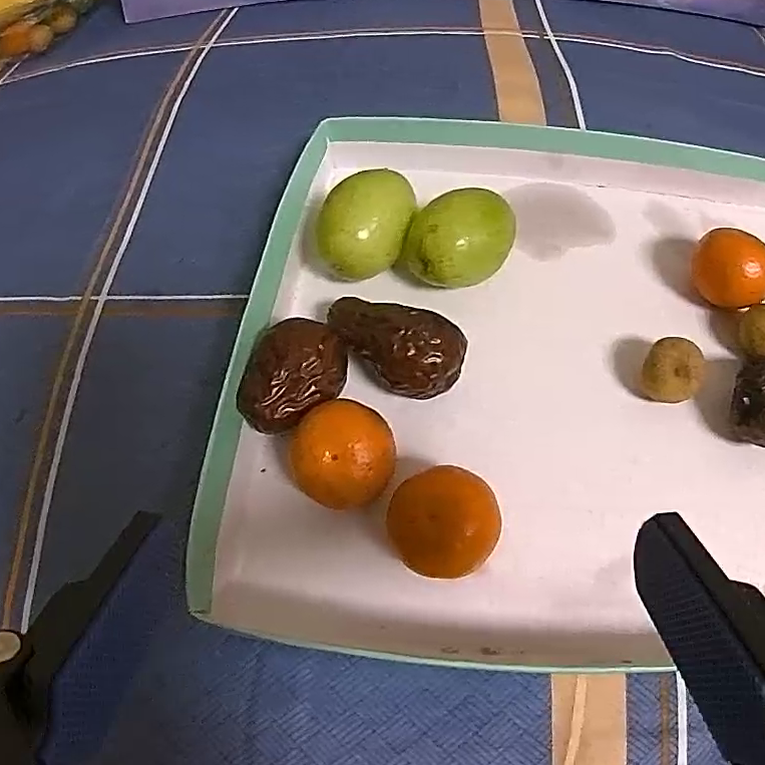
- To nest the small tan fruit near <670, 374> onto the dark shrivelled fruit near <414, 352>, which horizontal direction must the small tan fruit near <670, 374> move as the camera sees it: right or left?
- left
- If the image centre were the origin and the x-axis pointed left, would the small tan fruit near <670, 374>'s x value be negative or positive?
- negative
